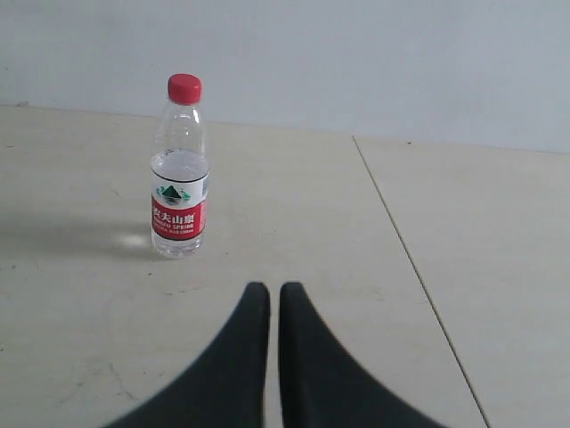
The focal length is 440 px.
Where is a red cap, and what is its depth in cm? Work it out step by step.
Pixel: (184, 86)
Edge pixels: (167, 89), (201, 89)
Size in the image = 201 - 167 = 34 px
Physical size ≈ 3.2 cm
Depth = focal length * physical size / size in the image = 440 * 3.2 / 34 = 41.4 cm
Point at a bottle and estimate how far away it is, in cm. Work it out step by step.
Pixel: (179, 162)
Edge pixels: (151, 166), (208, 166)
Size in the image = 208 - 151 = 57 px
Physical size ≈ 6.0 cm
Depth = focal length * physical size / size in the image = 440 * 6.0 / 57 = 46.3 cm
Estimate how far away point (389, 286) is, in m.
0.569
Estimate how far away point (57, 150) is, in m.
0.686
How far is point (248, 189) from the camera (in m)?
0.684
